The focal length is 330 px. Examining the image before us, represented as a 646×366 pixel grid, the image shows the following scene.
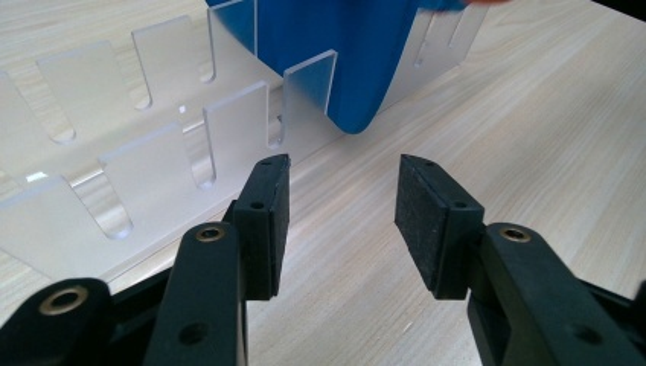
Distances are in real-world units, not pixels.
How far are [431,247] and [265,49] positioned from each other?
0.547ft

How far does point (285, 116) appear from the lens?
0.526 feet

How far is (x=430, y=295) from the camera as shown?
0.501ft

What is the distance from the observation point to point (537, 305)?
5.4 cm

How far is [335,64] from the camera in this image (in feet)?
0.53

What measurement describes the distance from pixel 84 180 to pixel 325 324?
0.483ft

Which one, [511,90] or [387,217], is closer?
[387,217]

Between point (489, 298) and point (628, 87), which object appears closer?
point (489, 298)

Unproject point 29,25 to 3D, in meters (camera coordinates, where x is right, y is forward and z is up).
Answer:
(-0.231, 0.259, 0.124)

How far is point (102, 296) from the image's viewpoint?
0.190 ft

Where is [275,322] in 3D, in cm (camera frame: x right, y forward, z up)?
(-2.0, 14.0, -6.0)

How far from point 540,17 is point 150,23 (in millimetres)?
374

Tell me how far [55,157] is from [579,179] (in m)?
0.30

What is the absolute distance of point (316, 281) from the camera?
0.499 ft

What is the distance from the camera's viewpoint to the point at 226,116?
133 mm

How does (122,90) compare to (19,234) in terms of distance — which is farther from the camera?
(122,90)

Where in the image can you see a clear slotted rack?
[137, 144]

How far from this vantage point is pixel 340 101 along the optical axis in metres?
0.17
